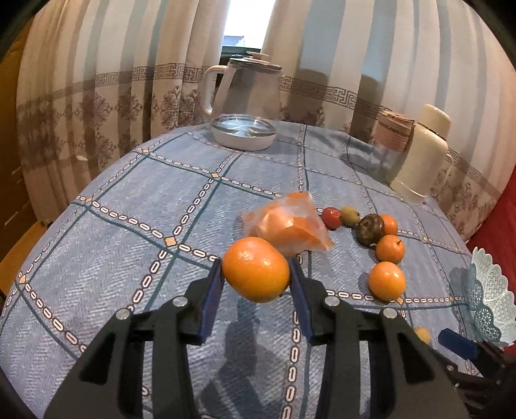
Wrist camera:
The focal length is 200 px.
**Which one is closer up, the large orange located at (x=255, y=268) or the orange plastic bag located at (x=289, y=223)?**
The large orange

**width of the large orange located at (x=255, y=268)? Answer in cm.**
3.7 cm

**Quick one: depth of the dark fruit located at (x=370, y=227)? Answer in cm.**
22.0 cm

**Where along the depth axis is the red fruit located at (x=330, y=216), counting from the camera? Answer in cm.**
23.6 cm

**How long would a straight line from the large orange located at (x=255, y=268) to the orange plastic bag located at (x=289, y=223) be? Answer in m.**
0.076 m

